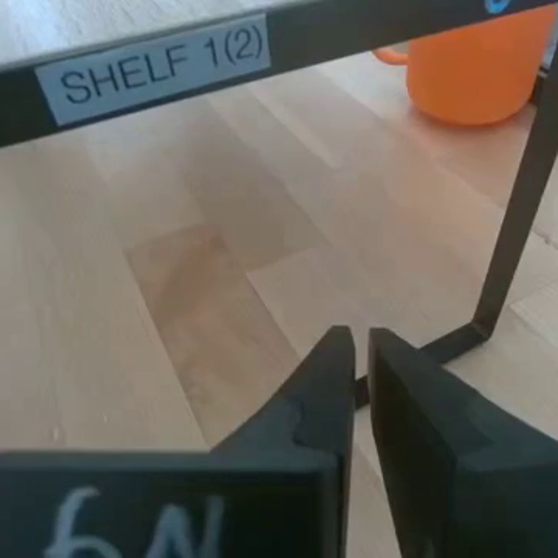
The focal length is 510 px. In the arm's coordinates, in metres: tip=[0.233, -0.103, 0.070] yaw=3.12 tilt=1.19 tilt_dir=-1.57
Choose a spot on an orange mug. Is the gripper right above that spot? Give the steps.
Orange mug: pixel (471, 62)
Spot straight below the gripper: (347, 532)
Error right in the picture ≈ 0.087 m
Error up in the picture ≈ 0.247 m
Picture right, in the arm's axes = (cos(yaw), sin(yaw)) = (cos(3.12), sin(3.12)) = (-1.000, 0.022)
Picture up, in the arm's axes = (-sin(yaw), cos(yaw)) = (-0.022, -1.000)
Move = error right × picture right + error up × picture up = 0.087 × (-1.000, 0.022) + 0.247 × (-0.022, -1.000) = (-0.092, -0.245) m
Goal = tip + move = (0.233, -0.103) + (-0.092, -0.245) = (0.141, -0.348) m
Length of the move = √((-0.092)² + (-0.245)²) = 0.262 m
Lined up (within 0.02 m)? 0.262 ≥ 0.02, so no
